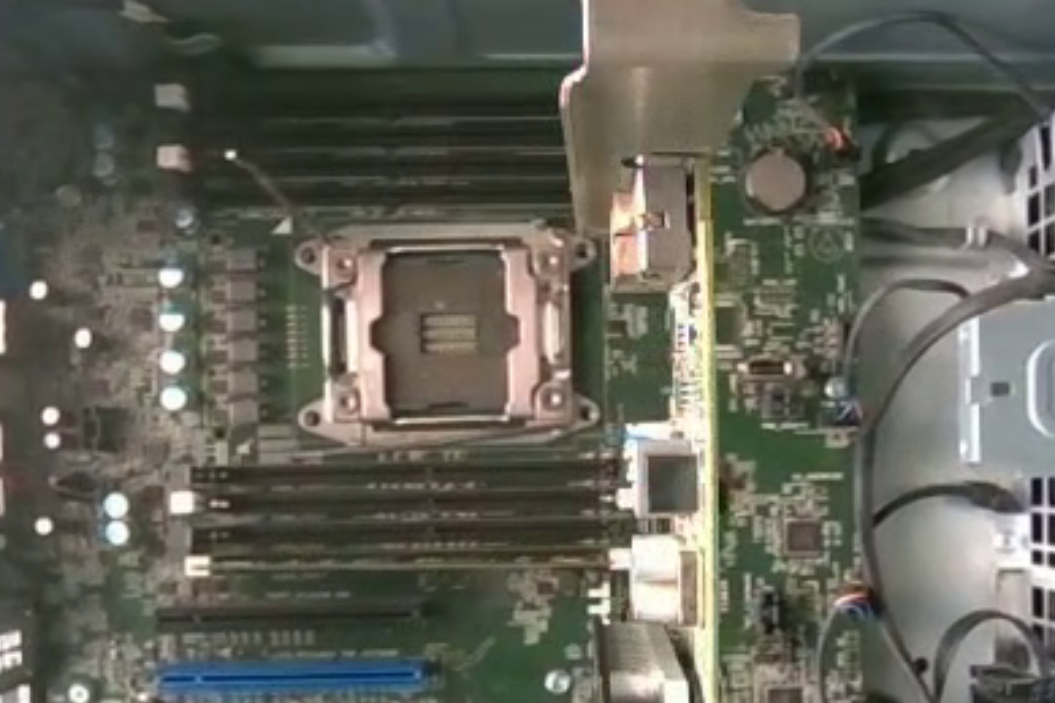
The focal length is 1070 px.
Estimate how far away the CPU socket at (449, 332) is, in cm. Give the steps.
Real span ≈ 8.4 cm
Edge pixels: (325, 335), (572, 331)
Span in pixels = sqrt((572 - 325)^2 + (335 - 331)^2) = 247 px
Distance from the camera = focal length * real span / span in pixels = 1070 * 8.4 / 247 = 36.4 cm
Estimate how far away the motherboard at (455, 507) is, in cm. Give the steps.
Real span ≈ 28.4 cm
Edge pixels: (29, 551), (849, 468)
Span in pixels = sqrt((849 - 29)^2 + (551 - 468)^2) = 824 px
Distance from the camera = focal length * real span / span in pixels = 1070 * 28.4 / 824 = 36.9 cm
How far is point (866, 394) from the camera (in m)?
0.377
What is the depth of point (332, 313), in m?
0.363
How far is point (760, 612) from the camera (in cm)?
37.1
